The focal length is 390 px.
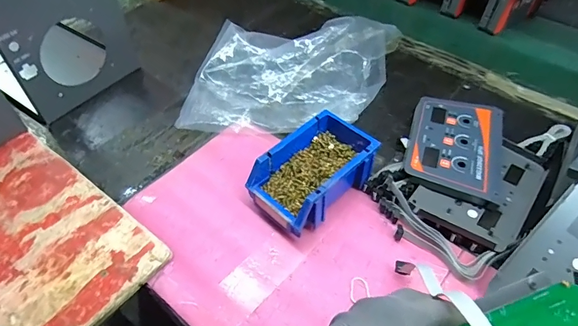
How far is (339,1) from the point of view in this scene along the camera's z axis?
98.6 cm

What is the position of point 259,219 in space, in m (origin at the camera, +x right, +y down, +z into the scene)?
(-0.040, 0.076, 0.531)

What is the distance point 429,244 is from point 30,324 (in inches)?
18.50

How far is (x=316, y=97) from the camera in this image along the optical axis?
657 millimetres

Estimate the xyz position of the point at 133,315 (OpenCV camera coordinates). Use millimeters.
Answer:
(-208, 203, 528)

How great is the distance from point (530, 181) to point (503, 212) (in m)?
0.074

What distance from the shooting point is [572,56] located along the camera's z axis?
818 millimetres

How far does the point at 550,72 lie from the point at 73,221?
2.997 feet

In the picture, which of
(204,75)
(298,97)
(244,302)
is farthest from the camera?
(204,75)

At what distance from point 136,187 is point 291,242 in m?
0.249

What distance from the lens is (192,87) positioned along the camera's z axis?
720 mm

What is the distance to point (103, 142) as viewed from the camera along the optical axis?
2.120 ft

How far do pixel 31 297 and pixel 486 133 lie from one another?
63.8cm

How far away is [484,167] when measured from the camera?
53.9 cm

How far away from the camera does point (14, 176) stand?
57.7 cm

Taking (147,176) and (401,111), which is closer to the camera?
(147,176)

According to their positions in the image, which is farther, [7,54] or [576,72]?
[576,72]

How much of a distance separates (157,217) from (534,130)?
0.585 m

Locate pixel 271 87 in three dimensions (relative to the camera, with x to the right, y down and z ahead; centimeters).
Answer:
(-3.1, -13.4, 69.8)

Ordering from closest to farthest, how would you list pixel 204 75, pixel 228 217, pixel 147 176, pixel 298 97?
pixel 228 217
pixel 147 176
pixel 298 97
pixel 204 75

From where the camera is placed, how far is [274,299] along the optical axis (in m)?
0.459

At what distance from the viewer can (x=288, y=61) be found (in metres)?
0.704

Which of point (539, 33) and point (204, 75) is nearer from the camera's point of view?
point (204, 75)
